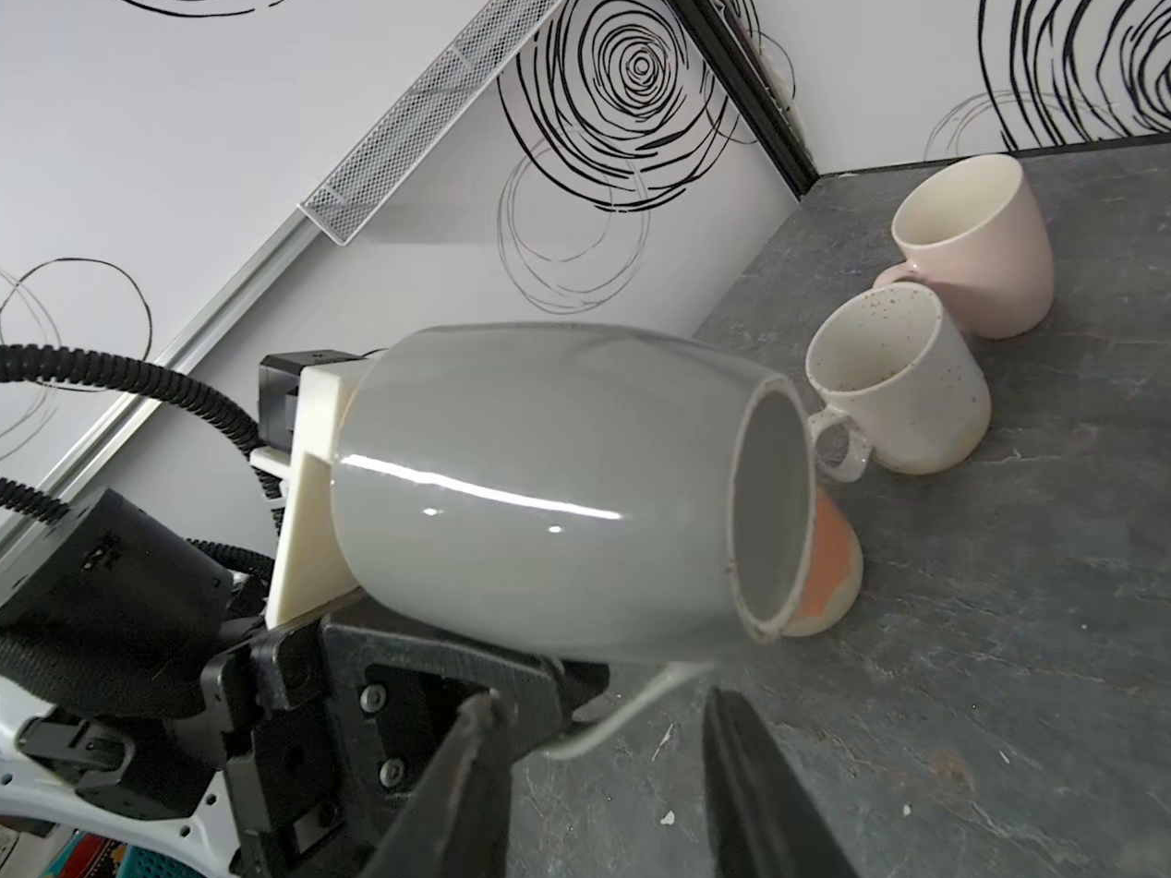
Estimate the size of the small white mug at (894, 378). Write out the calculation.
Actual size ≈ 11.7 cm
Edge pixels: (886, 286), (904, 472)
Size in the image = √((904 − 886)² + (472 − 286)²) = 187 px
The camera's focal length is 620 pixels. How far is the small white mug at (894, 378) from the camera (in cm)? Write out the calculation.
Depth = focal length × actual size / size in the image = 620 × 11.7 / 187 = 38.8 cm
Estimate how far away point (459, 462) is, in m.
0.133
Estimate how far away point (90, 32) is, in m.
0.549
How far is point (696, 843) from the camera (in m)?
0.366
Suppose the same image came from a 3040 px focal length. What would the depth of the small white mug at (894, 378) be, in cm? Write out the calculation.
Depth = focal length × actual size / size in the image = 3040 × 11.7 / 187 = 190.2 cm
